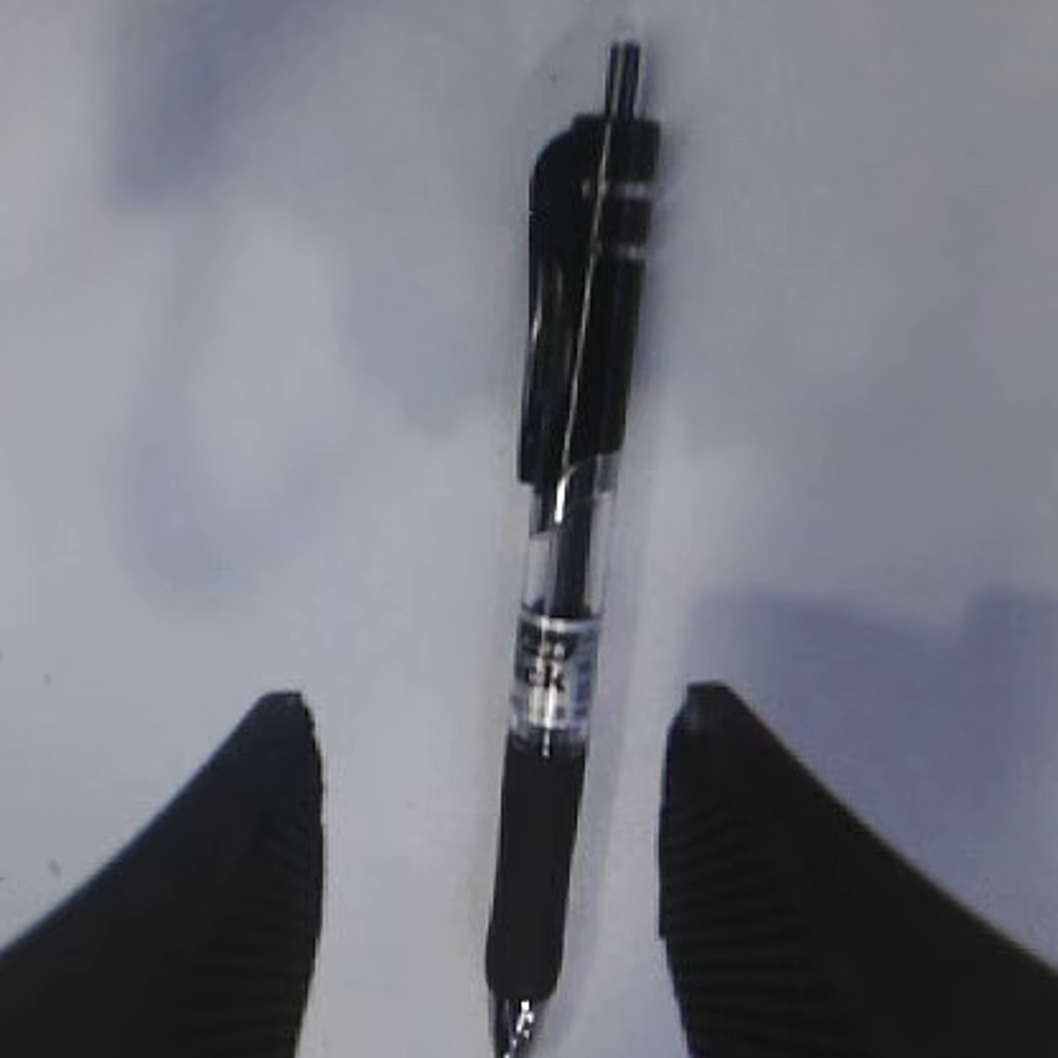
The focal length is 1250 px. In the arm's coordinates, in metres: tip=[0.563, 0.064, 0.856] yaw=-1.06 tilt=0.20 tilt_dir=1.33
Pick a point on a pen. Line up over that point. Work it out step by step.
Pen: at (593, 174)
Where the gripper would land: (530, 537)
Gap right in the image ~ 0.007 m
Gap up in the image ~ 0.049 m
Image right, in the arm's axes = (cos(yaw), sin(yaw)) = (cos(-1.06), sin(-1.06)) = (0.489, -0.872)
Image up, in the arm's axes = (-sin(yaw), cos(yaw)) = (0.872, 0.489)
Move = gap right * image right + gap up * image up = 0.007 * (0.489, -0.872) + 0.049 * (0.872, 0.489) = (0.046, 0.018) m
Goal = tip + move = (0.563, 0.064) + (0.046, 0.018) = (0.609, 0.082) m
Distance to move = sqrt(0.046**2 + 0.018**2) = 0.049 m
Lined up before the move (within 0.02 m)? 0.049 >= 0.02, so no
